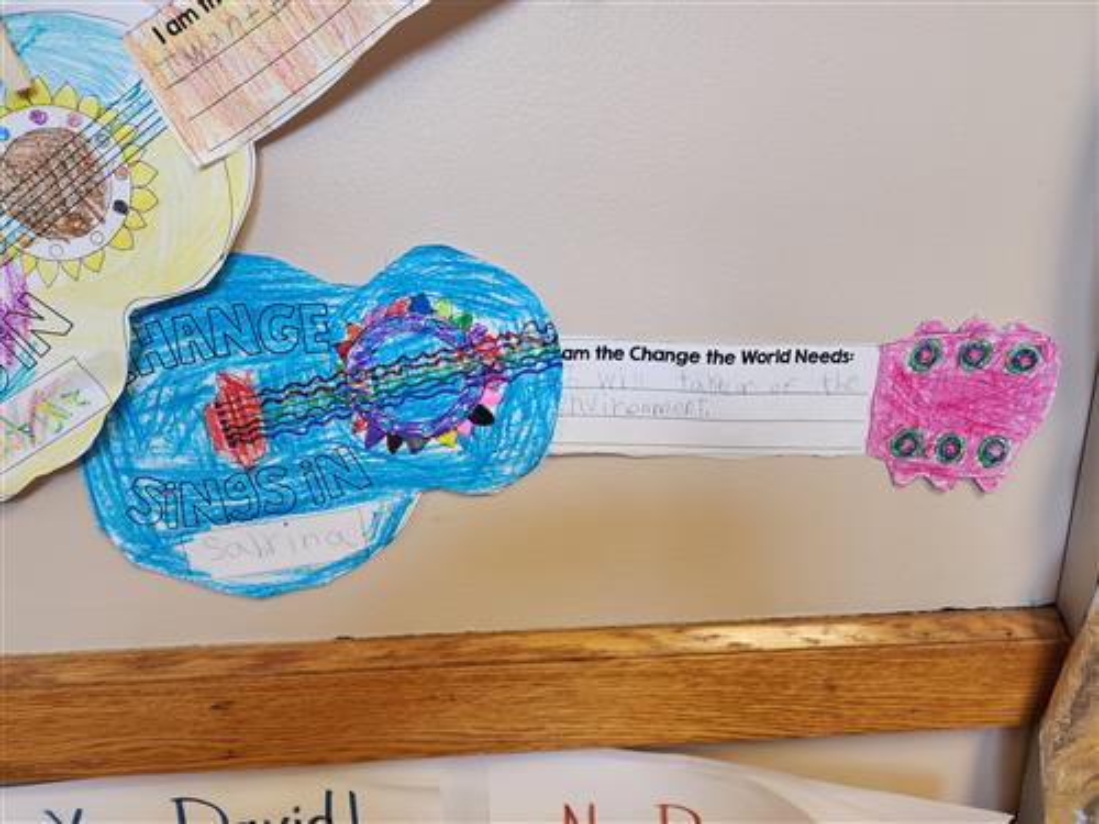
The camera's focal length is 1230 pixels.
**Question:** What gripper opening do I need for the white paper strip located at (715, 398)? Round it.
**Answer:** It's about 6 centimetres across.

**Question:** I'd like the real length of the white paper strip located at (715, 398), please. Round it.
**Answer:** Around 16 centimetres, longest side.

**Question:** how far between the paper guitar cutout located at (820, 398) and the white paper strip located at (715, 398)
Round it.
**Answer:** Just about 5 centimetres.

